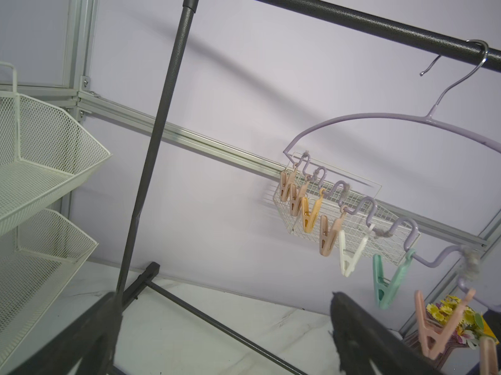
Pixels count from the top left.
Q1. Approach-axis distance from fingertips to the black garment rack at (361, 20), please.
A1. 247 mm

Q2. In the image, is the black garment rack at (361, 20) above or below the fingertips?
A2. above

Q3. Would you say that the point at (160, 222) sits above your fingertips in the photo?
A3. yes

